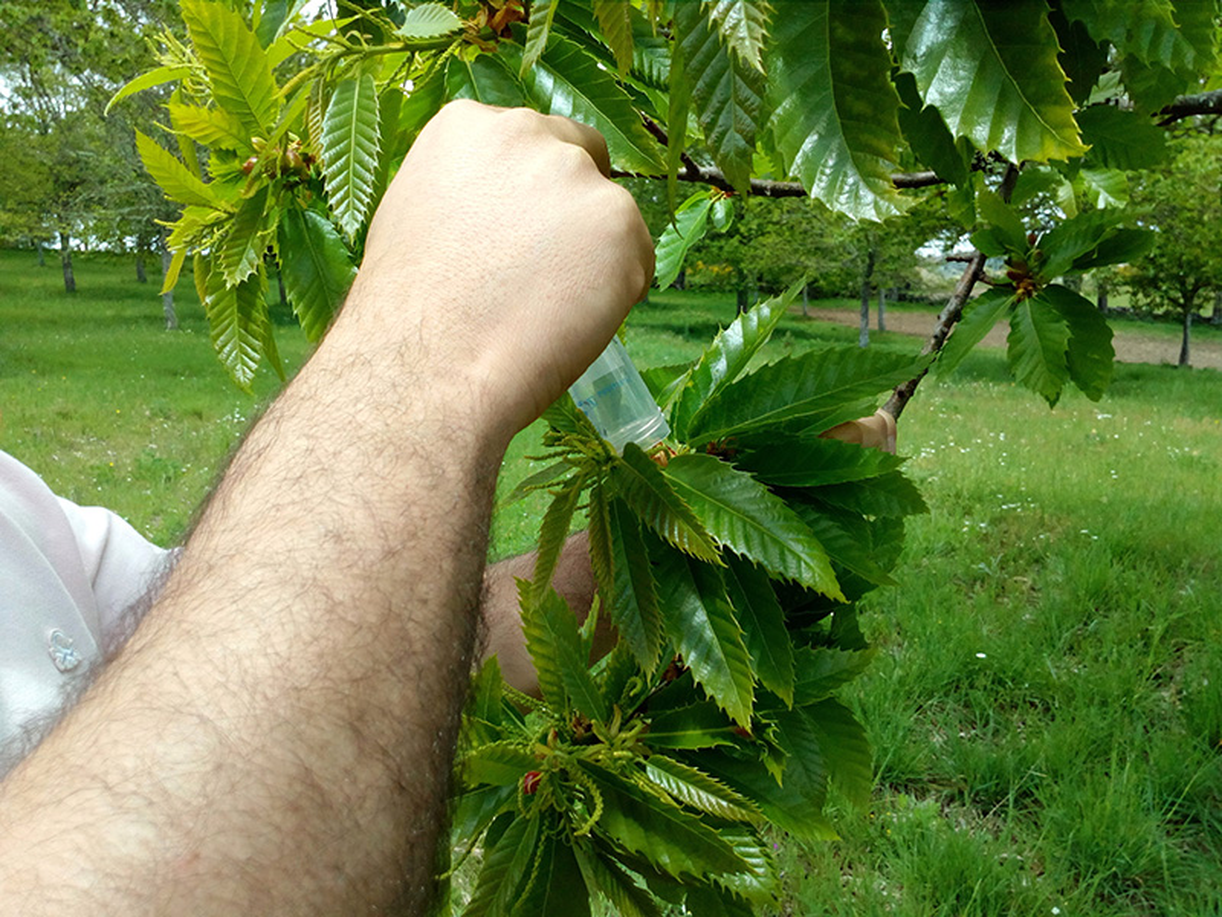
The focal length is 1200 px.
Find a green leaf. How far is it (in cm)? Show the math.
Position in the image: (802, 390)
Edge pixels: (692, 427), (924, 356)
Apparent span = √((924 - 692)² + (427 - 356)²) = 243 px
True span ≈ 10.0 cm
Depth = focal length × true span / apparent span = 1200 × 10.0 / 243 = 49.4 cm
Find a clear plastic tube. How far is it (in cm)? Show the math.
Position in the image: (619, 401)
Edge pixels: (594, 361), (649, 447)
Apparent span = √((649 - 594)² + (447 - 361)²) = 102 px
True span ≈ 4.3 cm
Depth = focal length × true span / apparent span = 1200 × 4.3 / 102 = 50.6 cm
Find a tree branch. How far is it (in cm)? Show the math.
Position in the image: (950, 309)
Edge pixels: (895, 416), (1018, 168)
Apparent span = √((1018 - 895)² + (416 - 168)²) = 277 px
True span ≈ 15.7 cm
Depth = focal length × true span / apparent span = 1200 × 15.7 / 277 = 68.0 cm
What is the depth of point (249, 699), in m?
0.36
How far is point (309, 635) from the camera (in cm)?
37.1
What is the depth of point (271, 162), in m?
0.51
